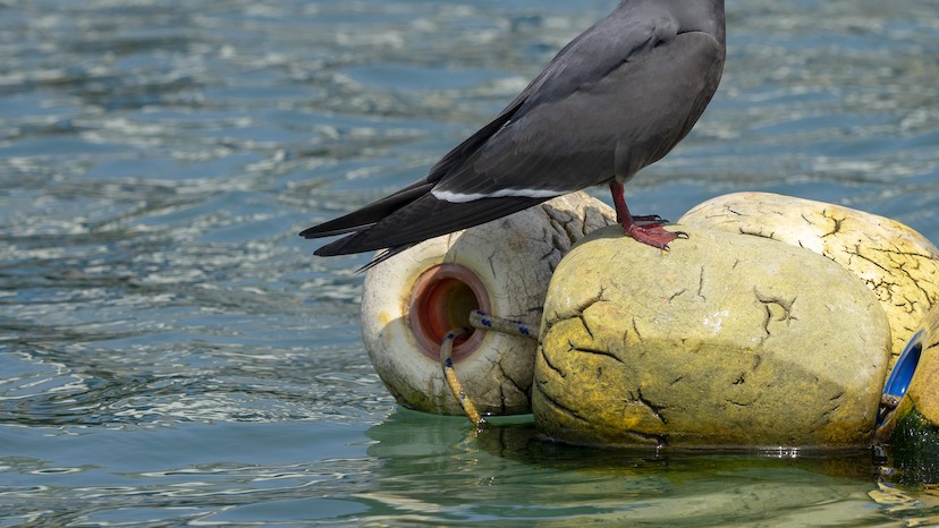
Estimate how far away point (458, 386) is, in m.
13.64
